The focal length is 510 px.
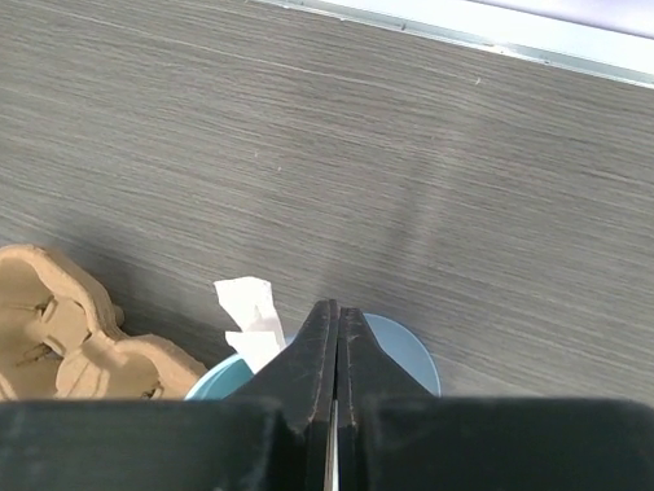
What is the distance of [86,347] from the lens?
0.335 m

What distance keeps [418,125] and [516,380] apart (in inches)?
6.98

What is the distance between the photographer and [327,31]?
35.7cm

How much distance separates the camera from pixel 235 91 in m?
0.374

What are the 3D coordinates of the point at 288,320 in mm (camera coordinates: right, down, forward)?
(-27, 53, 355)

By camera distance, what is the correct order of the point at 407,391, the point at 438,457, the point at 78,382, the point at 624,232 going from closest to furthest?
the point at 438,457
the point at 407,391
the point at 624,232
the point at 78,382

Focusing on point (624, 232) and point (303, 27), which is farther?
point (303, 27)

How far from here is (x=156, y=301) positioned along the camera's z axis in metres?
0.382

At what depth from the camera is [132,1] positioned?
39.9cm

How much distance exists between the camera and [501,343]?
0.318 metres

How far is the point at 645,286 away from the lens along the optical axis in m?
0.298

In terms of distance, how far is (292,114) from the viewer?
0.362 metres

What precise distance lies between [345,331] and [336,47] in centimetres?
28.5

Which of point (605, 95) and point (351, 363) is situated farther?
point (605, 95)

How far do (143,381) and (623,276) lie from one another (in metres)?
0.321

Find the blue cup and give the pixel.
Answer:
[404, 358]

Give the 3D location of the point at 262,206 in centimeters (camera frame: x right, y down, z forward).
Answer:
(-4.6, -2.7, 36.4)

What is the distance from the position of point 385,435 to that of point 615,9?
0.363m
